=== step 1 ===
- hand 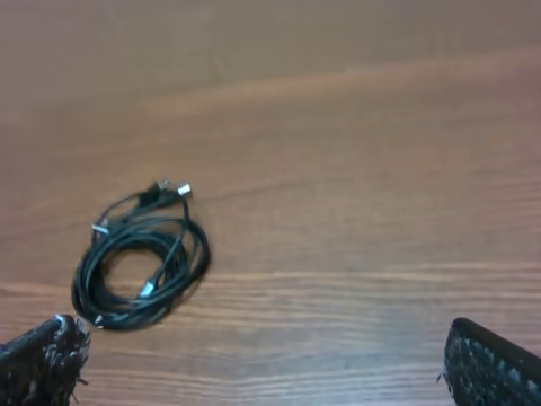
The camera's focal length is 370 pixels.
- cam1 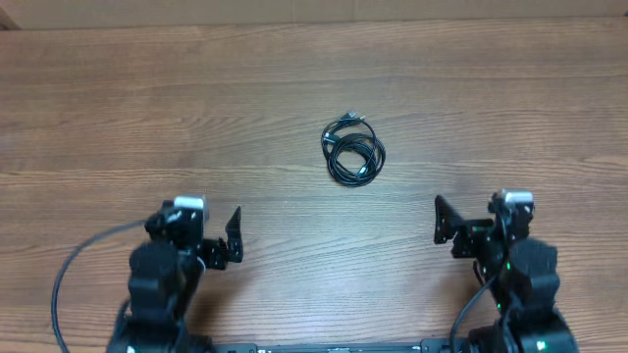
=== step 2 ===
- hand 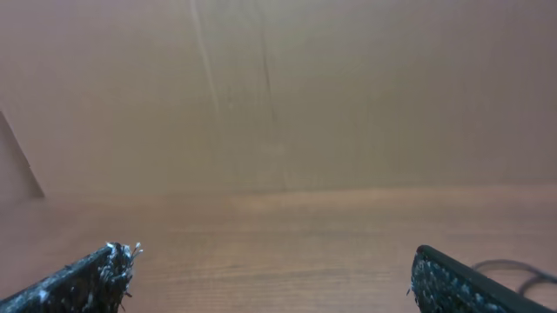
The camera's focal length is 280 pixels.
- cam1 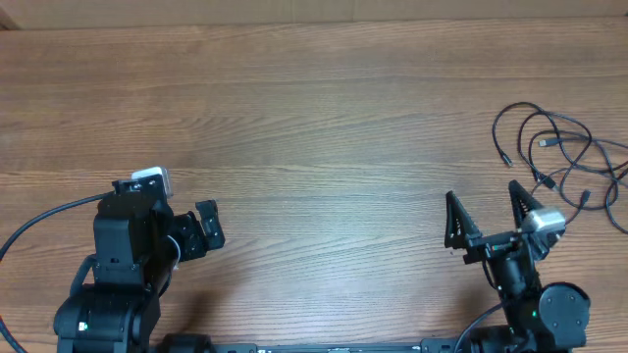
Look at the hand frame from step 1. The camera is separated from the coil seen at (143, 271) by 0.356 m.
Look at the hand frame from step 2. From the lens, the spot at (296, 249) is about 0.506 m away.
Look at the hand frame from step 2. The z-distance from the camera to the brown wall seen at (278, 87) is 0.622 m.
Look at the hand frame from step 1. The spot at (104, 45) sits 0.576 m from the camera.
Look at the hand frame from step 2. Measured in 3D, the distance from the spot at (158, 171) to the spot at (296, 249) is 0.469 m.
